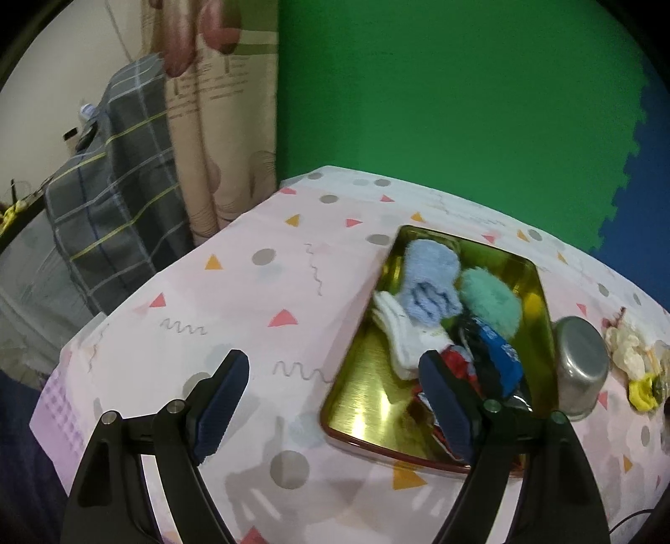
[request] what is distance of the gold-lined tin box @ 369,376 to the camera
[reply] about 206 mm
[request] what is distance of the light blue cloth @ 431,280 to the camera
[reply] about 201 mm
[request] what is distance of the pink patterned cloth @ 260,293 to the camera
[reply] about 276 mm
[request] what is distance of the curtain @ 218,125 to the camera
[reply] about 343 mm
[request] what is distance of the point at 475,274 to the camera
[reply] about 244 mm
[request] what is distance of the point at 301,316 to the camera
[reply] about 252 mm
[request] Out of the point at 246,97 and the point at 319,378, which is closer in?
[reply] the point at 319,378
